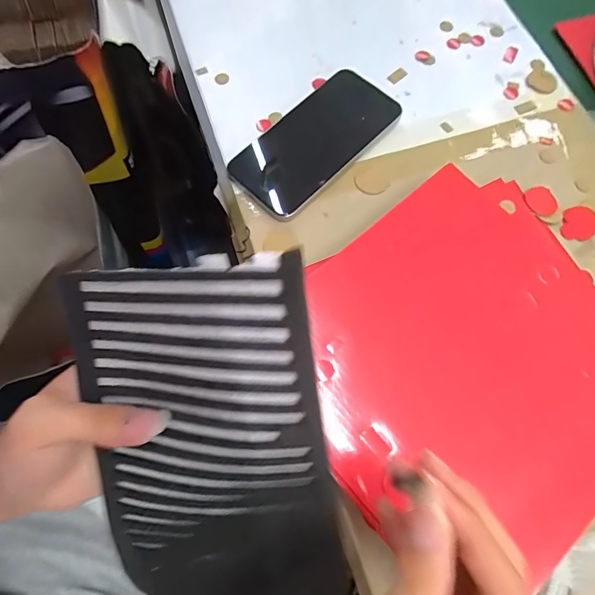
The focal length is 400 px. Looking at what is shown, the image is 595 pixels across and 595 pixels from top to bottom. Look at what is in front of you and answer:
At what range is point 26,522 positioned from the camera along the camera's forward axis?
0.376m

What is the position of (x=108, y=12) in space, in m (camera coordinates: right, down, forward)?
(-0.208, -0.314, 0.444)

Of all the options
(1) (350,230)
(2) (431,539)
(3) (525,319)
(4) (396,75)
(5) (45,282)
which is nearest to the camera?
(2) (431,539)

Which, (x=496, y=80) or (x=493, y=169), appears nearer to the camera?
(x=493, y=169)

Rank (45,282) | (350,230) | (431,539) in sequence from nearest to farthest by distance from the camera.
(431,539) → (350,230) → (45,282)

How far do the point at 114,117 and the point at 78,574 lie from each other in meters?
0.475

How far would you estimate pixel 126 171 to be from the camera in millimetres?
545

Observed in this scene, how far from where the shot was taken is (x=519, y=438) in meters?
0.262

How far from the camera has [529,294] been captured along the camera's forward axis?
28.7cm

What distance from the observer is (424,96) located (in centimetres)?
38.7

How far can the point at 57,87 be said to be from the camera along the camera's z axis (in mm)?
404

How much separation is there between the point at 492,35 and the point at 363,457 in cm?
43.5

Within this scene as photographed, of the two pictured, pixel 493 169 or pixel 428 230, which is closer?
pixel 428 230

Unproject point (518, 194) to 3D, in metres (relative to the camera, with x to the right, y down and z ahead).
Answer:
(0.189, -0.088, 0.346)

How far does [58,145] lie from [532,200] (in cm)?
49.5

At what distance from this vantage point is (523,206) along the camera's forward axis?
0.340 meters

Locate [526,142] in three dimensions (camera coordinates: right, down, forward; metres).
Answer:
(0.210, -0.142, 0.370)

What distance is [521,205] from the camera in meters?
0.341

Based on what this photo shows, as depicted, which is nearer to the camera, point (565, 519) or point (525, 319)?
point (565, 519)

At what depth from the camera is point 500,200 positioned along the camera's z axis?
1.111 ft

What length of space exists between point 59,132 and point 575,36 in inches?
22.30

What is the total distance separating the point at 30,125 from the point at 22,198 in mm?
107

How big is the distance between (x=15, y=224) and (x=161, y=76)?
0.278 m
